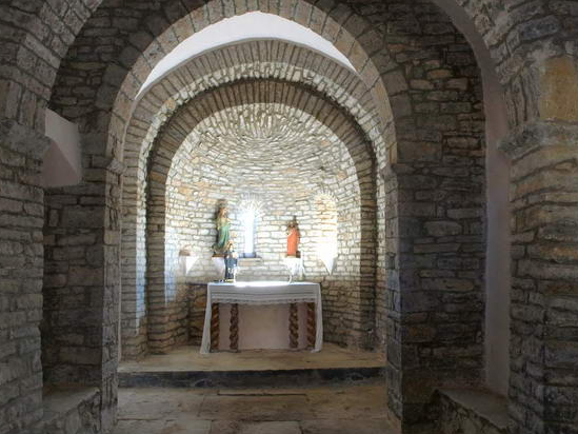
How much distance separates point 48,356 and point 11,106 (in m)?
2.54

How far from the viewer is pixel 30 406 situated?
11.8 feet

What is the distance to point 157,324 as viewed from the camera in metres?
8.43

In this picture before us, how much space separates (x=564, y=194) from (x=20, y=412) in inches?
145

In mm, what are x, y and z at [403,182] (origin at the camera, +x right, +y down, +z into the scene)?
(1106, -331, 5147)

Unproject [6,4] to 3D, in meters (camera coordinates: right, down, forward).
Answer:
(-1.82, -1.37, 3.40)

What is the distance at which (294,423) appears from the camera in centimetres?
551

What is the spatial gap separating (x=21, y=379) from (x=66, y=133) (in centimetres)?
224

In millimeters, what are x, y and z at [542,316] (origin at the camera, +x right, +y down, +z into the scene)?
(1516, 594, 3211)

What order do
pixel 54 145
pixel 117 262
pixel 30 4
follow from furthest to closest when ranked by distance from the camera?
pixel 117 262
pixel 54 145
pixel 30 4

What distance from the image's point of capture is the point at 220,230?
10091 millimetres

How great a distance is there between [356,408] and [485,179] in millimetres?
2929

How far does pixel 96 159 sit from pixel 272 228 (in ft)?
19.6

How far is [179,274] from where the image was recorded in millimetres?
9333

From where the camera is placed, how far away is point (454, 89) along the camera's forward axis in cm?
522

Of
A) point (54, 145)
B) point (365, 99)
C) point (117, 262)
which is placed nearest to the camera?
point (54, 145)

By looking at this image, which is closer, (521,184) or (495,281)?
(521,184)

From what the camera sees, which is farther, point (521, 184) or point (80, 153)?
point (80, 153)

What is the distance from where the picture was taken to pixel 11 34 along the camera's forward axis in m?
3.42

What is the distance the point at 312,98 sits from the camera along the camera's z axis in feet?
29.2

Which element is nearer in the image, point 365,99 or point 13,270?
point 13,270

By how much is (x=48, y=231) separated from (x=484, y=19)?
4.10 metres

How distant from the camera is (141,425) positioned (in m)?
5.41
